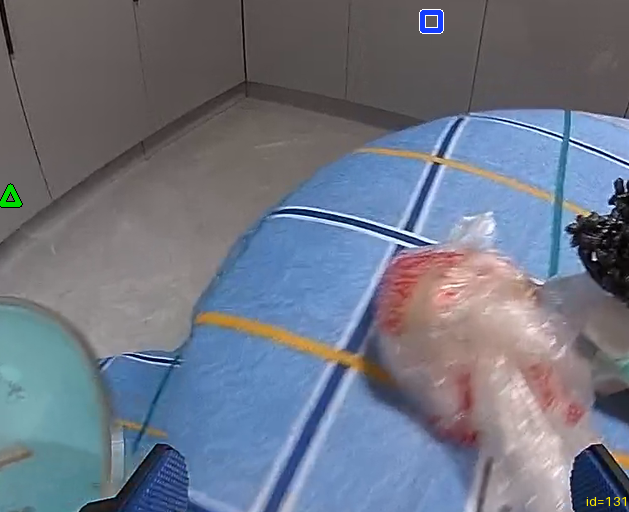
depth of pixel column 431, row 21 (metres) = 1.30
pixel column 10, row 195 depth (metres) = 1.12
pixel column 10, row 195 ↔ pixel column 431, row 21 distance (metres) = 1.19
